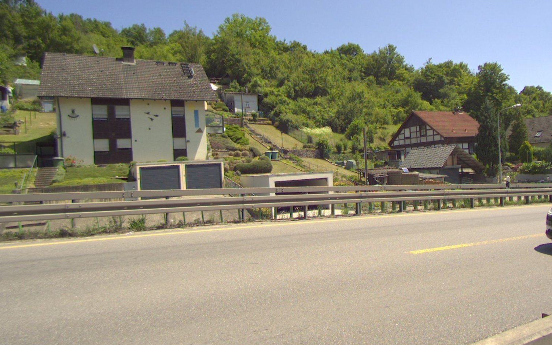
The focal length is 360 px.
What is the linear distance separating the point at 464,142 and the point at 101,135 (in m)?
42.9

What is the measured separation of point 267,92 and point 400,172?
39.0 meters

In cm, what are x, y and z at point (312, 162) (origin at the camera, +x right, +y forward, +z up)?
(423, 4079, 112)

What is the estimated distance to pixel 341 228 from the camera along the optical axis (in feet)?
27.4

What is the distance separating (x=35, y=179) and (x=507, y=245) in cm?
2951

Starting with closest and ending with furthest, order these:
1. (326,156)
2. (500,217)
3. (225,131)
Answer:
(500,217)
(225,131)
(326,156)

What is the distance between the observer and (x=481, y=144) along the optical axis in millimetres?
37707

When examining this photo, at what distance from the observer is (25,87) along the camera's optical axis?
49538mm

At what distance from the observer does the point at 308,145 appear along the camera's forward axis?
153ft

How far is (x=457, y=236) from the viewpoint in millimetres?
7638

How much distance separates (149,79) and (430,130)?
34467 mm

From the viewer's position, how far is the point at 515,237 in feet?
25.1

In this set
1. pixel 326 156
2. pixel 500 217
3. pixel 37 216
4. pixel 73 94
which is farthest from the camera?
pixel 326 156

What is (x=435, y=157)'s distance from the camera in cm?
3696

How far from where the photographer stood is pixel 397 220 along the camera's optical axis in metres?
9.67

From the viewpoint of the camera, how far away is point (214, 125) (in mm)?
38462

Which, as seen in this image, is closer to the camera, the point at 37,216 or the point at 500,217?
the point at 37,216

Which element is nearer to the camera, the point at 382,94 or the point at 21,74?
the point at 21,74

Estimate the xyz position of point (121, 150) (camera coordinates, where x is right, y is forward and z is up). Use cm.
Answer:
(-1343, 3205, 182)

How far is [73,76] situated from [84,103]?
9.94 ft

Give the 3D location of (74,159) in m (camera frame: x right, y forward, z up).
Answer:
(-16.61, 30.69, 1.03)

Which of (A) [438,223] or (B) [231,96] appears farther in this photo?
(B) [231,96]

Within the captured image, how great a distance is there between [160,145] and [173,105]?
3.76 metres
